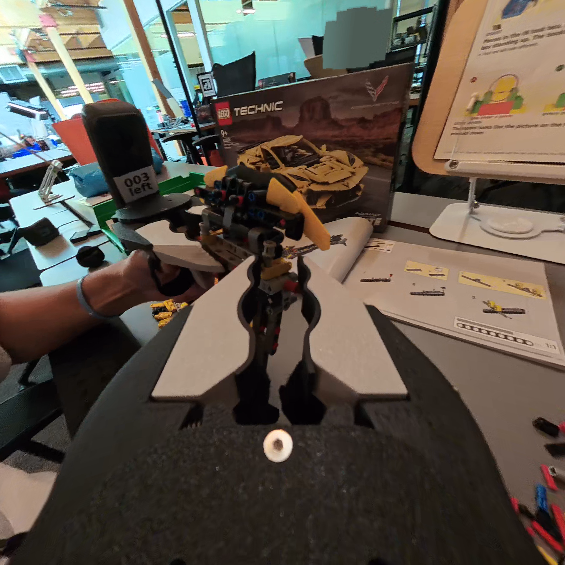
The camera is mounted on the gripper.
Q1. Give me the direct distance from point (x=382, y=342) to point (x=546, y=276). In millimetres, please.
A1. 437 millimetres

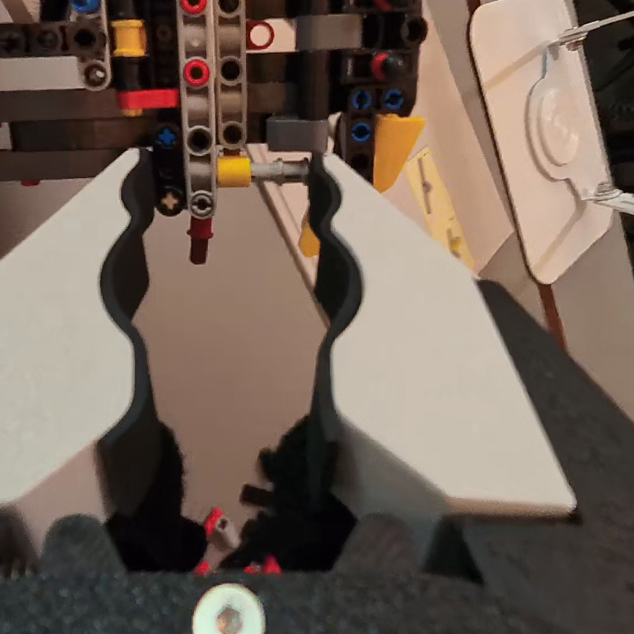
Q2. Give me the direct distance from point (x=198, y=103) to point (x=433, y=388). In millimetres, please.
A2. 89 millimetres

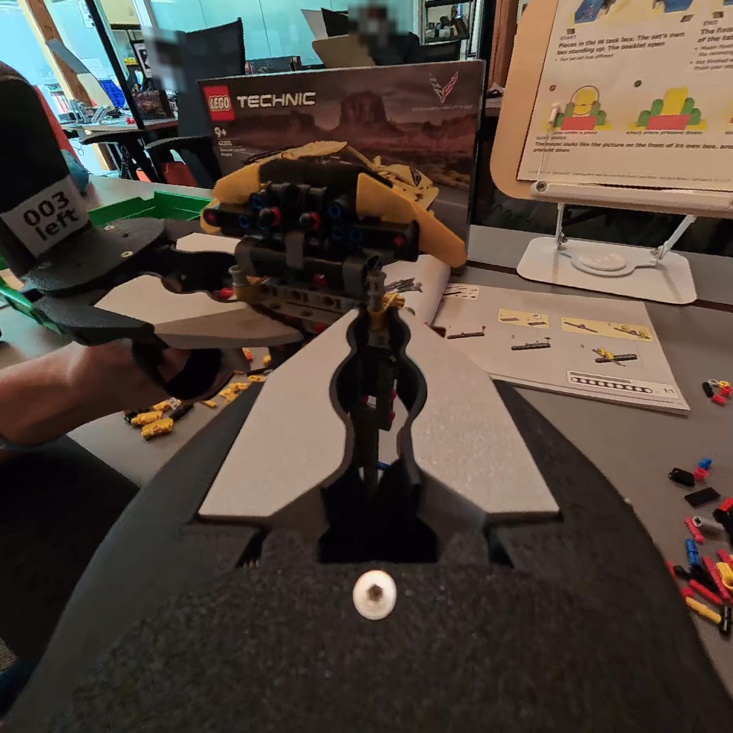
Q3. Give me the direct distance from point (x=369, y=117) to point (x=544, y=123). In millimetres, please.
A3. 217 millimetres

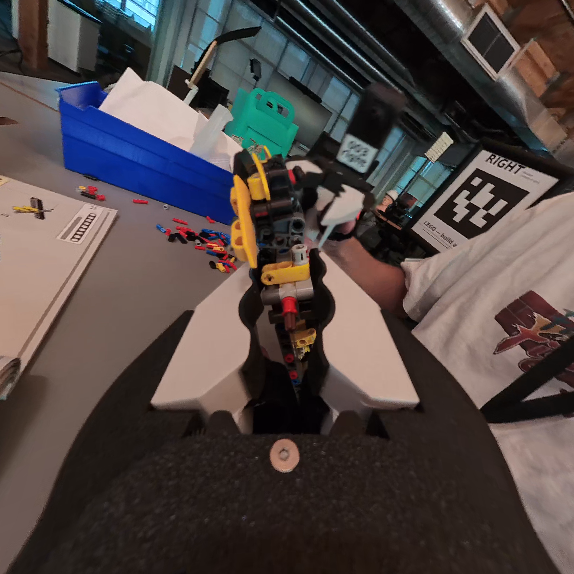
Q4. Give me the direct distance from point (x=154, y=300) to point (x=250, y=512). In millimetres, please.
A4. 261 millimetres

